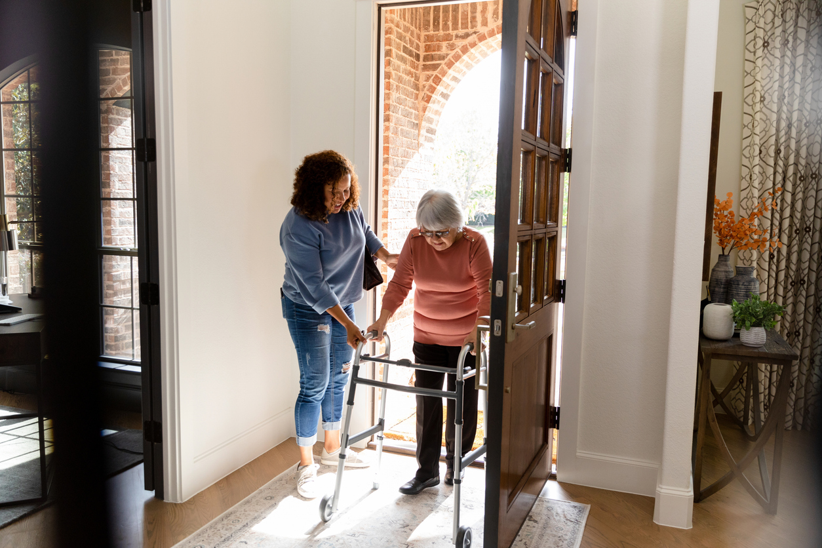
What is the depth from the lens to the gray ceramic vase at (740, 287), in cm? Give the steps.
Edge pixels: (742, 266), (742, 302)
Actual size across the view ≈ 18.4 cm
Size in pixels = 302 − 266 = 36 px
Focal length ≈ 580 px
Distance = focal length × actual size / size in pixels = 580 × 18.4 / 36 = 296.4 cm
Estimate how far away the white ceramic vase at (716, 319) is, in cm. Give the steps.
Edge pixels: (718, 303), (718, 340)
Actual size across the view ≈ 17.1 cm
Size in pixels = 340 − 303 = 37 px
Distance = focal length × actual size / size in pixels = 580 × 17.1 / 37 = 268.1 cm
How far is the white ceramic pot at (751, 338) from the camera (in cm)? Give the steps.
Edge pixels: (739, 336), (766, 336)
Actual size across the view ≈ 12.2 cm
Size in pixels = 766 − 739 = 27 px
Distance = focal length × actual size / size in pixels = 580 × 12.2 / 27 = 262.1 cm
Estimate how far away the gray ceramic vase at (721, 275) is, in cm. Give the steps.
Edge pixels: (727, 254), (714, 303)
Actual size across the view ≈ 25.9 cm
Size in pixels = √((727 − 714)² + (303 − 254)²) = 51 px
Distance = focal length × actual size / size in pixels = 580 × 25.9 / 51 = 294.5 cm
